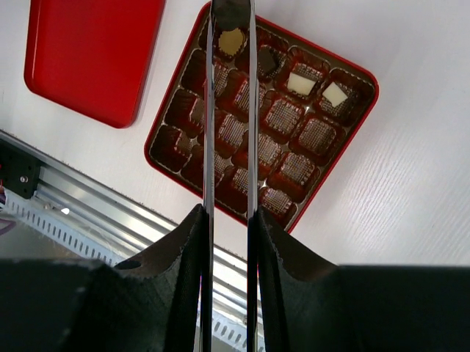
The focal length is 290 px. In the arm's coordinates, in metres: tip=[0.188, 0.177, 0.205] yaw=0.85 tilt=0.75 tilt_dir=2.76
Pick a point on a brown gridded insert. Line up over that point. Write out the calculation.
Brown gridded insert: at (304, 135)
Spot straight below the gripper: (282, 164)
Gap right in the picture ≈ 0.023 m
Gap up in the picture ≈ 0.033 m
Picture right, in the arm's axes = (cos(yaw), sin(yaw)) = (cos(0.85), sin(0.85)) = (0.660, 0.751)
Picture up, in the arm's axes = (-sin(yaw), cos(yaw)) = (-0.751, 0.660)
Move = gap right × picture right + gap up × picture up = 0.023 × (0.660, 0.751) + 0.033 × (-0.751, 0.660) = (-0.010, 0.039) m
New position = tip + move = (0.188, 0.177) + (-0.010, 0.039) = (0.178, 0.216) m
Length of the move = √((-0.010)² + 0.039²) = 0.040 m
Already lined up (within 0.02 m)? 0.040 ≥ 0.02, so no
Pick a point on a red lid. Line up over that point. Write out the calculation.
Red lid: at (90, 47)
Spot straight below the gripper: (282, 164)
Gap right in the picture ≈ -0.254 m
Gap up in the picture ≈ 0.144 m
Picture right, in the arm's axes = (cos(yaw), sin(yaw)) = (cos(0.85), sin(0.85)) = (0.660, 0.751)
Picture up, in the arm's axes = (-sin(yaw), cos(yaw)) = (-0.751, 0.660)
Move = gap right × picture right + gap up × picture up = -0.254 × (0.660, 0.751) + 0.144 × (-0.751, 0.660) = (-0.276, -0.096) m
New position = tip + move = (0.188, 0.177) + (-0.276, -0.096) = (-0.088, 0.081) m
Length of the move = √((-0.276)² + (-0.096)²) = 0.292 m
Already lined up (within 0.02 m)? 0.292 ≥ 0.02, so no
